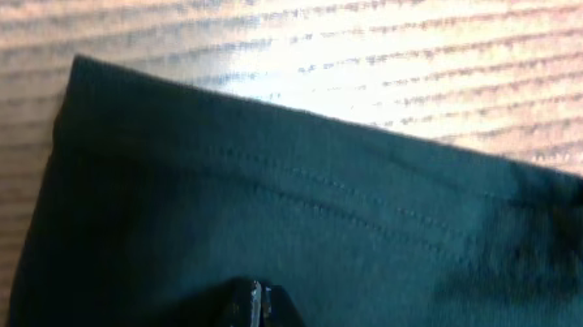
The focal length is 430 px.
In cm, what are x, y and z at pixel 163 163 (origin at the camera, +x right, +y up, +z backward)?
(-3.0, 0.0, -9.7)

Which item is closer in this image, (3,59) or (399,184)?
(3,59)

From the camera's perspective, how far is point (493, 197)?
0.122 m

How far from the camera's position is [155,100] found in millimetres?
97

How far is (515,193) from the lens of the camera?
124 mm

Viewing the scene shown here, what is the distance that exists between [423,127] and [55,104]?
0.093 meters

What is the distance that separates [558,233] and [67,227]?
0.429 feet

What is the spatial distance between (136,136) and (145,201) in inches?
0.60

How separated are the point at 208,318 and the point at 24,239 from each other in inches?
1.76

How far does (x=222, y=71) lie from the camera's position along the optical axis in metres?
0.103

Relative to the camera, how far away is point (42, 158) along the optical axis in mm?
90

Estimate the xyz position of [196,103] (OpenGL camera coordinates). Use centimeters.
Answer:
(-2.3, 1.4, -10.0)

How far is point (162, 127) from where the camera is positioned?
9.7 centimetres

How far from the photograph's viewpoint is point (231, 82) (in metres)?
0.104

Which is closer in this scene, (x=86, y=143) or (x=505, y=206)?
(x=86, y=143)

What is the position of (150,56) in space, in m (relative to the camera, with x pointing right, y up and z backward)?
(-0.034, 0.026, -0.098)

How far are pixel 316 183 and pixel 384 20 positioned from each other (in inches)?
1.95

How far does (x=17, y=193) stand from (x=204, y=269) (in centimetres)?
4.4

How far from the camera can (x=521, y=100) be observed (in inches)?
5.04

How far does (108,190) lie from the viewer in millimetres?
94

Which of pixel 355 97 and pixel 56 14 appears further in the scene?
pixel 355 97
